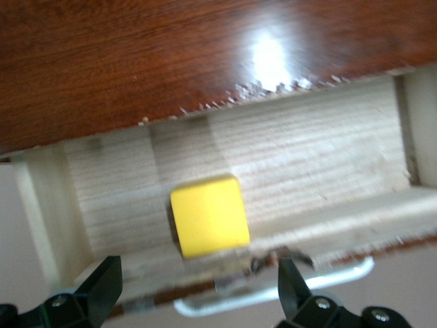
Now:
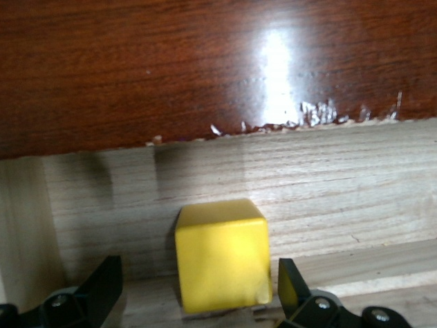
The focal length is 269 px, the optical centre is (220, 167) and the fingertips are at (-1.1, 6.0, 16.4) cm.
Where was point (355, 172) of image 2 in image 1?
[314, 142]
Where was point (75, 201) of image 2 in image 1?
[94, 188]
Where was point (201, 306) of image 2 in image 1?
[195, 249]
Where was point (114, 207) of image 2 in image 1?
[125, 190]
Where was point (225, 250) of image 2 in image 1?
[209, 205]
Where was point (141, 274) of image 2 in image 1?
[151, 242]
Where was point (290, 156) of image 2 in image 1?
[259, 135]
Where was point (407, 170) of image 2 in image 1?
[358, 136]
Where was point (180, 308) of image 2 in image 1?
[181, 256]
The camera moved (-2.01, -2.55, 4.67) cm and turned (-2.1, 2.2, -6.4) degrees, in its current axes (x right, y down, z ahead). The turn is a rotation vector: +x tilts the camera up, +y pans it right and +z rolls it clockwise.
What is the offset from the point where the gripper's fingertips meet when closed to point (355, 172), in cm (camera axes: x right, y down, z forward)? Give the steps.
In image 1: (314, 142)
Lens distortion: small
Corrected for the turn = (314, 142) rotated by (2.1, -2.2, 6.4) degrees = (306, 142)
Parallax in x = 306 - 355 = -49 px
Pixels from centre = 306 - 220 = 86 px
Depth = (focal length · move right - pixels from centre · move ahead) / parallax = (269 · (-2.01) - 86 · 4.67) / (-49) = (-540.69 - 401.62) / (-49) = -942.31 / (-49) = 19.2 cm
Right of the camera = (x - centre x) · depth / focal length = (355 - 220) · 19.2 / 269 = 9.6 cm
Down from the camera = (y - centre y) · depth / focal length = (172 - 167) · 19.2 / 269 = 0.4 cm
From the fingertips = (right, down, depth) - fingertips = (9.6, 0.4, 19.2) - (-1.1, 6.0, 16.4) = (10.7, -5.6, 2.8) cm
Between the fingers? no
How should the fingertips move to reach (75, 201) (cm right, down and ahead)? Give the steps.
In image 1: (94, 188)
Lens distortion: small
Corrected for the turn = (94, 188) rotated by (2.1, -2.2, 6.4) degrees = (80, 163)
Parallax in y = 163 - 201 = -38 px
Pixels from centre = 163 - 167 = -4 px
Depth = (focal length · move down - pixels from centre · move ahead) / parallax = (269 · (-2.55) - (-4) · 4.67) / (-38) = (-685.95 - (-18.68)) / (-38) = -667.27 / (-38) = 17.6 cm
Right of the camera = (x - centre x) · depth / focal length = (75 - 220) · 17.6 / 269 = -9.5 cm
Down from the camera = (y - centre y) · depth / focal length = (201 - 167) · 17.6 / 269 = 2.2 cm
From the fingertips = (right, down, depth) - fingertips = (-9.5, 2.2, 17.6) - (-1.1, 6.0, 16.4) = (-8.4, -3.8, 1.2) cm
Between the fingers? no
